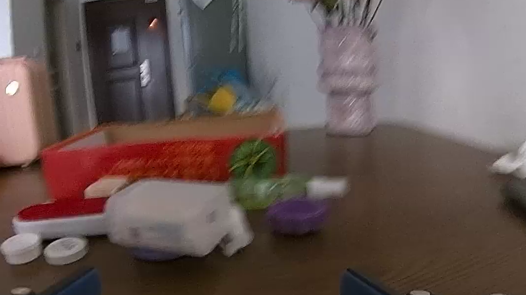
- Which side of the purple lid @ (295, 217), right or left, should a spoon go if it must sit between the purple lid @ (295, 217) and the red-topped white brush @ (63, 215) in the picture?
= left
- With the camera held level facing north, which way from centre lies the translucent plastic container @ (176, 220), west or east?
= west
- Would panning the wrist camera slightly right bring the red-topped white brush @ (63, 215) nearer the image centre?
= no
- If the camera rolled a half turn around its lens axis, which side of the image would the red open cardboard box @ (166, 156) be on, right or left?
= right
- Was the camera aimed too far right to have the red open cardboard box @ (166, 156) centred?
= yes
